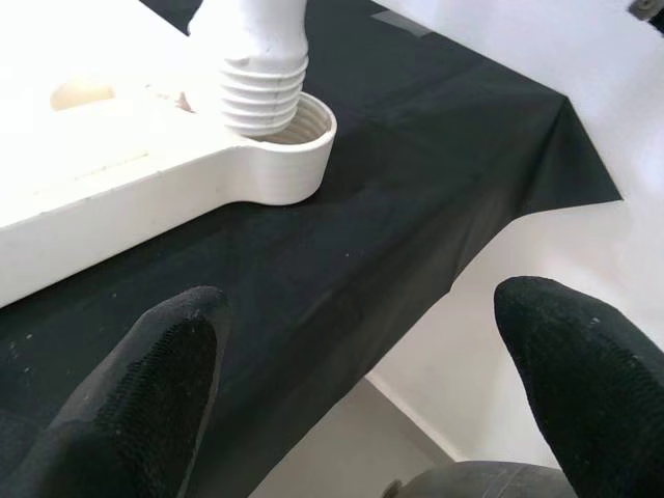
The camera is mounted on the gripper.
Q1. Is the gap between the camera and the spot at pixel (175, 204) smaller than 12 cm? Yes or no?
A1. No

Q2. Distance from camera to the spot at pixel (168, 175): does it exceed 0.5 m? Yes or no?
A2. No

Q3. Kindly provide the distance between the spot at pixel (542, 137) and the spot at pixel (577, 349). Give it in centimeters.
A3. 39.4 cm

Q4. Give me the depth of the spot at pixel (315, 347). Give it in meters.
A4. 0.225 m

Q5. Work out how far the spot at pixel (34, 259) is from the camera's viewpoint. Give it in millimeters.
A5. 177 mm

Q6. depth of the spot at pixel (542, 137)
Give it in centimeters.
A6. 41.0 cm

